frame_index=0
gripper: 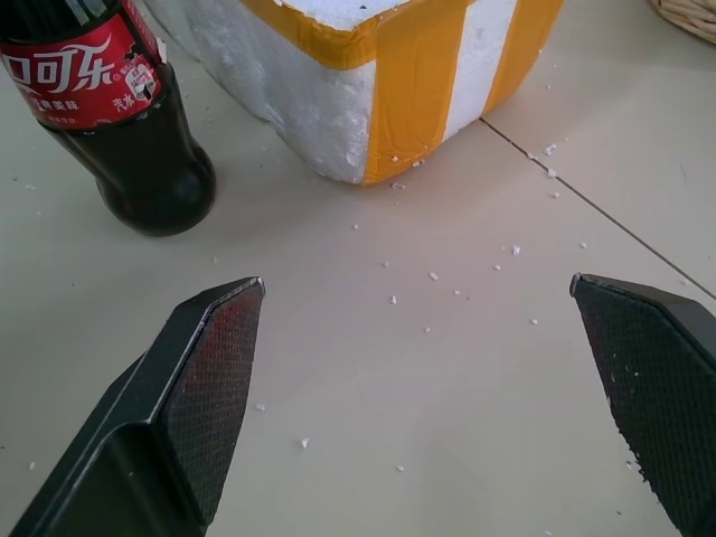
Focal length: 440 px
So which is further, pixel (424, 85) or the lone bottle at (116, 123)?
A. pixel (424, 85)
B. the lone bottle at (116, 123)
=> A
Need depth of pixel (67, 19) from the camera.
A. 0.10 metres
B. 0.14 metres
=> B
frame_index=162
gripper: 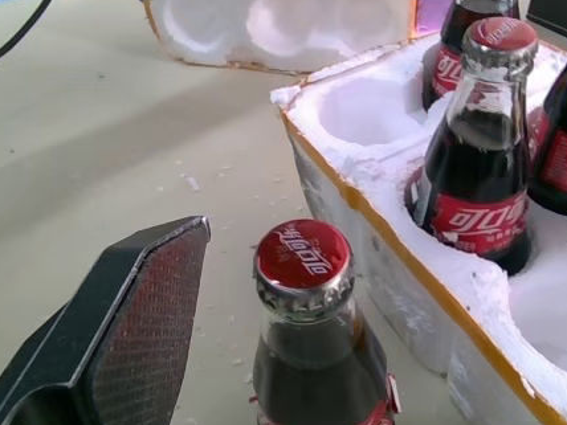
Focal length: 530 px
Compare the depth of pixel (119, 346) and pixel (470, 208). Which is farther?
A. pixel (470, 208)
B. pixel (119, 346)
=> A
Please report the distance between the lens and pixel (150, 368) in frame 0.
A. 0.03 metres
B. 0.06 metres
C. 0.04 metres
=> B
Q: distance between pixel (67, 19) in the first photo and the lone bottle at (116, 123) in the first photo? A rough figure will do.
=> 0.04 metres.
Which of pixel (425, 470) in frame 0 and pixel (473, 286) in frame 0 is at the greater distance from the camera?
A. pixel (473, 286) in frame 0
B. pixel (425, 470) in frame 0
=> A
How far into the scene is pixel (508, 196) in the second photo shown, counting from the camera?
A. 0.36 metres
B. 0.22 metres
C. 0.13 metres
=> B
